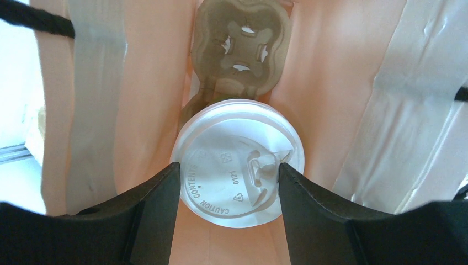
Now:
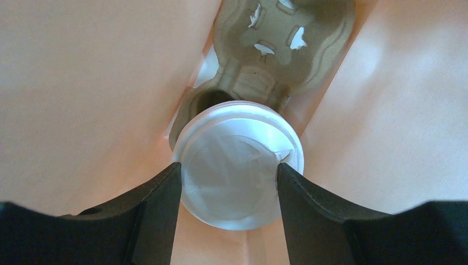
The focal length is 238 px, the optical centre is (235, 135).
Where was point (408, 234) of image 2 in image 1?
on the gripper
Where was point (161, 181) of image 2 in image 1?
on the gripper
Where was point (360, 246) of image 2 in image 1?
on the gripper
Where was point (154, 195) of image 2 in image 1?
on the gripper
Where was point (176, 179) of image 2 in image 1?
on the gripper
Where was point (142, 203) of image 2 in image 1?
on the gripper
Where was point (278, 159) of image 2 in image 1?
moved
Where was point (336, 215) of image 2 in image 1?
on the gripper
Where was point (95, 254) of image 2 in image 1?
on the gripper
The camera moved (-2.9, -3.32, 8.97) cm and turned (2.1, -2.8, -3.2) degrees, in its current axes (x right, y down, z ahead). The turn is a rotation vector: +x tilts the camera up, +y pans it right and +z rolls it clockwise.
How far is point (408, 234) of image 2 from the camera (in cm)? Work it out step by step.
In image 1: it moves with the camera, so can't triangulate
Depth by eye ≈ 4.3 cm
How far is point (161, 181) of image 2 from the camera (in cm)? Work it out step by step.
In image 1: it moves with the camera, so can't triangulate
Depth by eye ≈ 10.8 cm
